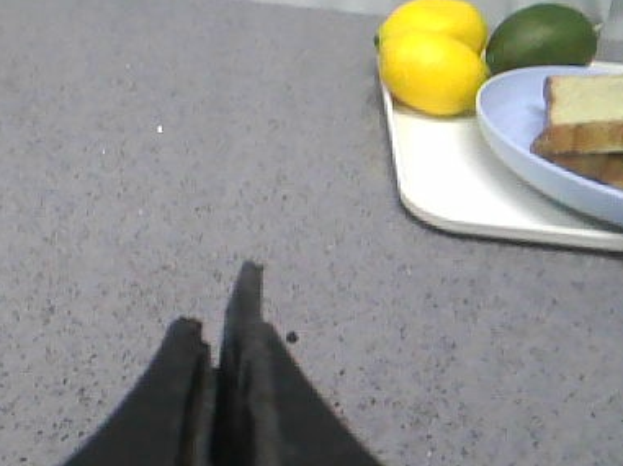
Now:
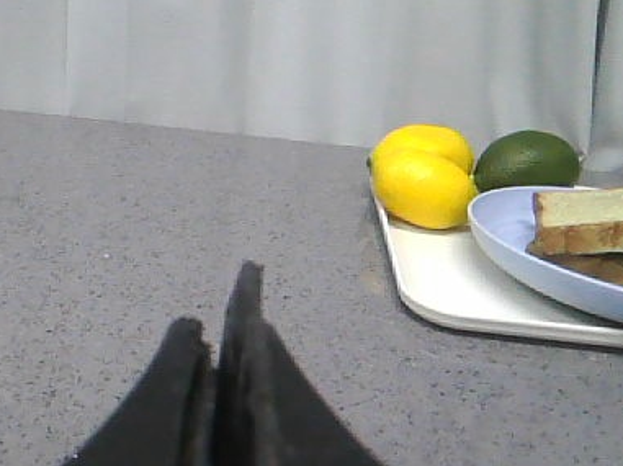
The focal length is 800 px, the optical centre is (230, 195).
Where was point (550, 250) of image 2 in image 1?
[556, 149]
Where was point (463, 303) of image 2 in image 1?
[464, 205]
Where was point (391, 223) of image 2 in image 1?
[396, 110]
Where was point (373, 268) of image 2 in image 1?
[375, 162]
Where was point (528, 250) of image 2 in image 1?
[535, 148]
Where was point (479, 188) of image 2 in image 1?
[491, 69]
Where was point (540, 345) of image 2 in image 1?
[538, 249]
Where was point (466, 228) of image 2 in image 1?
[474, 116]
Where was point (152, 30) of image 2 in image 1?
out of view
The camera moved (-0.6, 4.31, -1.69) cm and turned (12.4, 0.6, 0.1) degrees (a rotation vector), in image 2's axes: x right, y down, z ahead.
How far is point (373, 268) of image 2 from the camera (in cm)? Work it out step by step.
Match in image 1: (375, 162)
Lens distortion: small
Corrected for the turn = (375, 162) rotated by (-12.4, -0.6, -0.1) degrees = (368, 336)
Disparity in y = 336 - 268 = 68 px
Pixels from centre = 336 - 195 = 141 px
Depth = (focal length × move down - pixels from centre × move ahead) / disparity = (800 × 4.31 - 141 × (-1.69)) / 68 = (3448 - (-238.29)) / 68 = 3686.29 / 68 = 54.2 cm
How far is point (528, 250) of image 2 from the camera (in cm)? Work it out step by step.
Match in image 1: (535, 148)
Lens distortion: small
Corrected for the turn = (535, 148) rotated by (-12.4, -0.6, -0.1) degrees = (529, 322)
Disparity in y = 322 - 250 = 72 px
Pixels from centre = 322 - 195 = 127 px
Depth = (focal length × move down - pixels from centre × move ahead) / disparity = (800 × 4.31 - 127 × (-1.69)) / 72 = (3448 - (-214.63)) / 72 = 3662.63 / 72 = 50.9 cm
